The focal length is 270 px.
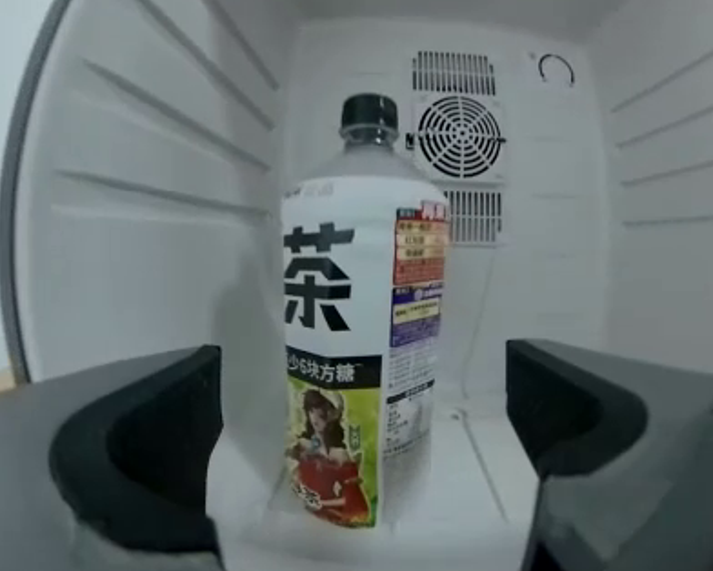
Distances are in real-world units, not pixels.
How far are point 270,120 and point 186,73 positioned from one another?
0.358 ft

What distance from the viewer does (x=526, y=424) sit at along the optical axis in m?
0.089

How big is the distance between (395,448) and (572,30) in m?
0.407

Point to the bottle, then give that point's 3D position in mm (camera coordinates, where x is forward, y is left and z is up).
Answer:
(351,339), at (108, 2, -21)

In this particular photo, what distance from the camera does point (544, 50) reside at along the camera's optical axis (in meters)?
0.185

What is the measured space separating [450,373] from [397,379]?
17.5cm

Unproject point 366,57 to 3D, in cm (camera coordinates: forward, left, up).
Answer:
(20.8, -0.8, 22.1)

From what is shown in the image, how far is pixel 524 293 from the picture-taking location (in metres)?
0.244

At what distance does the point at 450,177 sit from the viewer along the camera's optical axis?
22.5 centimetres

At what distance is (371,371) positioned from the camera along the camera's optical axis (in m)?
0.111

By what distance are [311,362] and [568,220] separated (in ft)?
0.875

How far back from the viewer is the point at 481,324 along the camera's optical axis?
254 millimetres

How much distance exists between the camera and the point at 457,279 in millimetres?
247

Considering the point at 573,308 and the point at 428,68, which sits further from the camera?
the point at 573,308

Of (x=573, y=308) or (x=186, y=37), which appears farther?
(x=573, y=308)

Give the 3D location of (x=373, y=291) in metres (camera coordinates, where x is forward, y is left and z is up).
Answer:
(0.104, -0.006, -0.002)

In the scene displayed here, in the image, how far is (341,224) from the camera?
9.7cm
